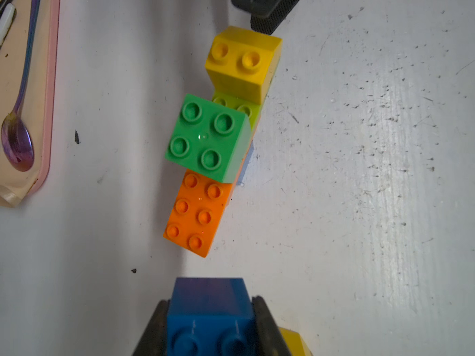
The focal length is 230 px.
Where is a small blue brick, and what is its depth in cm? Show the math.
Position in the image: (211, 325)
Edges: (167, 320), (254, 320)
Apparent size = 254 - 167 = 87 px
True size ≈ 3.0 cm
Distance = focal length · true size / apparent size = 230 · 3.0 / 87 = 7.9 cm
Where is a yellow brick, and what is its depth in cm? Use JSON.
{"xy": [246, 53], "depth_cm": 11.5}
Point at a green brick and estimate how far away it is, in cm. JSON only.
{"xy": [211, 135], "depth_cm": 10.7}
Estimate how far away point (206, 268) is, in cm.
20.1
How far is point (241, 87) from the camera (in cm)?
12.4
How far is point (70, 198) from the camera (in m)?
0.238
